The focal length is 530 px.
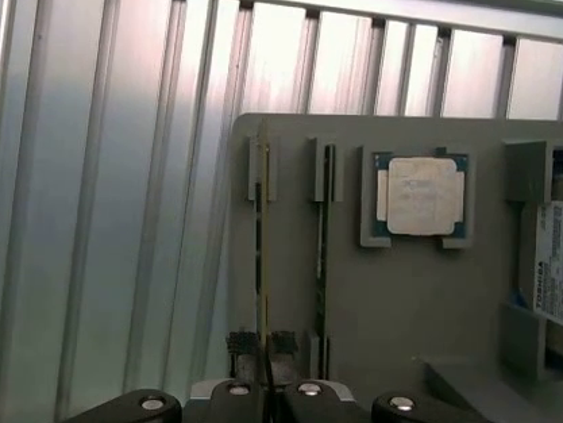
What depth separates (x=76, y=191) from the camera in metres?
0.307

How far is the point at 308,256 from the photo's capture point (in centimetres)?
31.6

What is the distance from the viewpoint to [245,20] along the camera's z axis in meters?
0.315

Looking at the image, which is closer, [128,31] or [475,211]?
[128,31]

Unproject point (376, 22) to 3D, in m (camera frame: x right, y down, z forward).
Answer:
(0.057, -0.114, 0.323)

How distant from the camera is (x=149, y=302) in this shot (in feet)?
1.036

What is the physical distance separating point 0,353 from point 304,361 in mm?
182

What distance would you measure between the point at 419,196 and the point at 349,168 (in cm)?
4.2

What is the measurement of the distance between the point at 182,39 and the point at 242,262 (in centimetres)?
13.7

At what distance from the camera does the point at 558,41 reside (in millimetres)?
333

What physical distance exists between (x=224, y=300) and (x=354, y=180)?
0.105 metres

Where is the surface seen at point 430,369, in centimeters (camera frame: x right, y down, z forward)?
(8.6, 9.2, 32.5)

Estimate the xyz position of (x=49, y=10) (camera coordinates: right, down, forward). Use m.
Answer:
(-0.139, -0.121, 0.301)

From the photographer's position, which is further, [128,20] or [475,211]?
[475,211]

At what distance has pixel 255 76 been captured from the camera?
1.029ft

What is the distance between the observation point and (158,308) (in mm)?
317

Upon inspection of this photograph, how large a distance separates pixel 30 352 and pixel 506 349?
28.2cm

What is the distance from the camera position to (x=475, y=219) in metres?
0.326

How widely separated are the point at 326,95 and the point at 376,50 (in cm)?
4.1

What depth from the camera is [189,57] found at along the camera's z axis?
309 millimetres
